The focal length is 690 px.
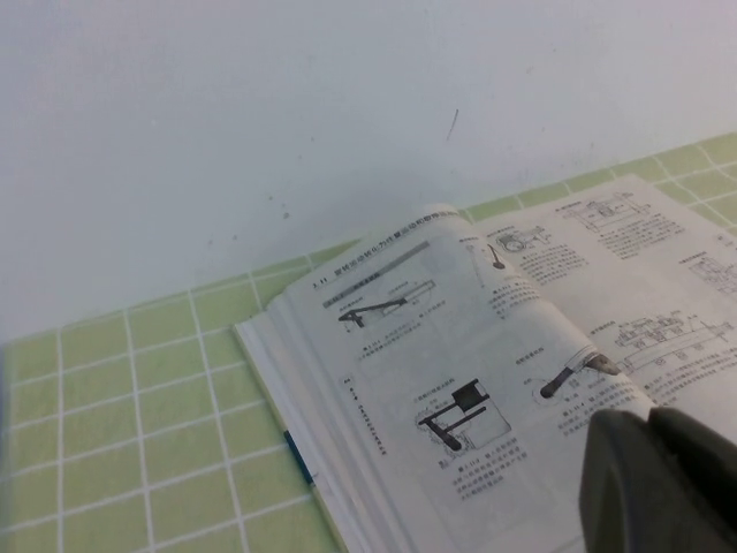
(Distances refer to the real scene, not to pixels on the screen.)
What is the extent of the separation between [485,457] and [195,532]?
17.0 centimetres

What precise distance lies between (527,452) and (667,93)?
410 mm

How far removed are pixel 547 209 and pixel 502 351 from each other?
222mm

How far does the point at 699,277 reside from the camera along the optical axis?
524 mm

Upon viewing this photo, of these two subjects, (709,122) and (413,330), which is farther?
(709,122)

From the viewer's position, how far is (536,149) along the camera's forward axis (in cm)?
62.2

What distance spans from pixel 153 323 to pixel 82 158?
141 millimetres

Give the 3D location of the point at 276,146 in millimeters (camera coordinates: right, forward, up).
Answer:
(-65, 516, 103)

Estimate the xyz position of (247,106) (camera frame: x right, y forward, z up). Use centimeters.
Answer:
(-8.2, 48.5, 12.5)

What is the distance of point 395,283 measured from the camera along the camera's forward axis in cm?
50.8

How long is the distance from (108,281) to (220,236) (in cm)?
9.1

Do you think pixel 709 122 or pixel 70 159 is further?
pixel 709 122

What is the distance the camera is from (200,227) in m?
0.538

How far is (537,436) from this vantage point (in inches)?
15.64

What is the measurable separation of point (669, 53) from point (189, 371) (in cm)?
48.4

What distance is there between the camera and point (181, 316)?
54.7 centimetres

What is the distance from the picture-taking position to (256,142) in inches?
19.96

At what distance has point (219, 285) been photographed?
57.4 centimetres

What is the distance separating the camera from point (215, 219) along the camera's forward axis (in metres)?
0.538

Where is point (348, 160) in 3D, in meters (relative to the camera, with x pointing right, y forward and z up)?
(-0.013, 0.550, 0.099)
